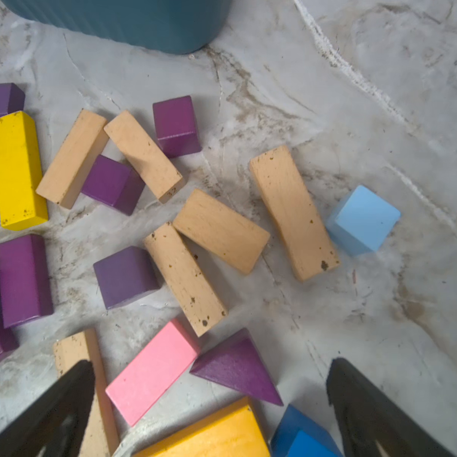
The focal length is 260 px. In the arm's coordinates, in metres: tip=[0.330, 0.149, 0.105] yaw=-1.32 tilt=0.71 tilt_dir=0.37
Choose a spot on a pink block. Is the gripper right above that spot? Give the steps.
Pink block: pixel (152, 371)
Spot straight below the gripper: (225, 339)
Error right in the image ≈ -0.047 m
Error up in the image ≈ -0.020 m
Image right, in the arm's axes = (cos(yaw), sin(yaw)) = (cos(-1.32), sin(-1.32)) = (0.248, -0.969)
Image up, in the arm's axes = (-sin(yaw), cos(yaw)) = (0.969, 0.248)
Move = error right × image right + error up × image up = -0.047 × (0.248, -0.969) + (-0.020) × (0.969, 0.248) = (-0.031, 0.041) m
Goal = tip + move = (0.330, 0.149) + (-0.031, 0.041) = (0.299, 0.190) m
Length of the move = √((-0.031)² + 0.041²) = 0.051 m
Lined up (within 0.02 m)? 0.051 ≥ 0.02, so no
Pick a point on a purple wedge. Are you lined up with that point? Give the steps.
Purple wedge: pixel (238, 371)
Spot straight below the gripper: (225, 339)
Error right in the image ≈ 0.008 m
Error up in the image ≈ -0.014 m
Image right, in the arm's axes = (cos(yaw), sin(yaw)) = (cos(-1.32), sin(-1.32)) = (0.248, -0.969)
Image up, in the arm's axes = (-sin(yaw), cos(yaw)) = (0.969, 0.248)
Move = error right × image right + error up × image up = 0.008 × (0.248, -0.969) + (-0.014) × (0.969, 0.248) = (-0.012, -0.011) m
Goal = tip + move = (0.330, 0.149) + (-0.012, -0.011) = (0.318, 0.138) m
Length of the move = √((-0.012)² + (-0.011)²) = 0.016 m
Lined up (within 0.02 m)? 0.016 < 0.02, so yes
